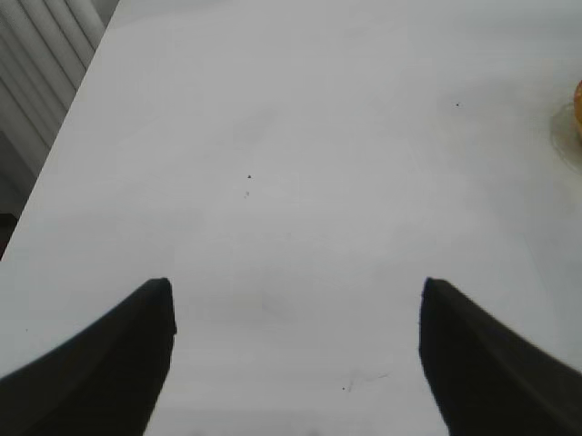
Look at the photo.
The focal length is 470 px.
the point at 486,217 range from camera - 40 cm
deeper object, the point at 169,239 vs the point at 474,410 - the point at 169,239
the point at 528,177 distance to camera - 42 cm
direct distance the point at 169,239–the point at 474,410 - 34 cm
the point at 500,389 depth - 8 cm
